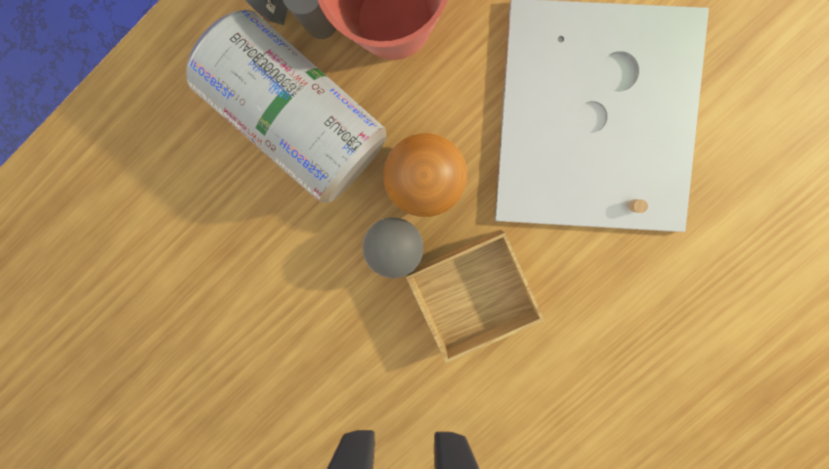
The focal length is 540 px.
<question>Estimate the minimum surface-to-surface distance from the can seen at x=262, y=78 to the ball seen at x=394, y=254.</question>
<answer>3.2 cm.</answer>
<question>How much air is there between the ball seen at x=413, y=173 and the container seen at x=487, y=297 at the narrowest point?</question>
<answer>3.0 cm.</answer>
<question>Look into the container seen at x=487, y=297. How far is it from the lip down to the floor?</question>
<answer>2.4 cm.</answer>
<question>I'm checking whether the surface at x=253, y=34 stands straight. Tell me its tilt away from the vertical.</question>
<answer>48°.</answer>
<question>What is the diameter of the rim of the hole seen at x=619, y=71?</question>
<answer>2.8 cm.</answer>
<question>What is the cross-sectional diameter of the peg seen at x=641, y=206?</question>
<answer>0.9 cm.</answer>
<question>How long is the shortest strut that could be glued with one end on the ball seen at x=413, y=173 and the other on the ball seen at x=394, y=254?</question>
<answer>0.6 cm.</answer>
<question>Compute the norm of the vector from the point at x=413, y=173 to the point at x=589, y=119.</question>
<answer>13.9 cm.</answer>
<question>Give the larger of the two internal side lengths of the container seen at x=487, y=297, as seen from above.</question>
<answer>7.1 cm.</answer>
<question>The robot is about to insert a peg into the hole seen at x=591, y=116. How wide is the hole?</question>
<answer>2.2 cm.</answer>
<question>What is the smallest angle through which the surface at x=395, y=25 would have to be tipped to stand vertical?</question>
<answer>90°.</answer>
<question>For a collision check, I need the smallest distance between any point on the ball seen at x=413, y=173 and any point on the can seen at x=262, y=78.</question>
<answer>0.8 cm.</answer>
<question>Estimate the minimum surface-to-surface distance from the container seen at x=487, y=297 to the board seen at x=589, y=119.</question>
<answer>0.6 cm.</answer>
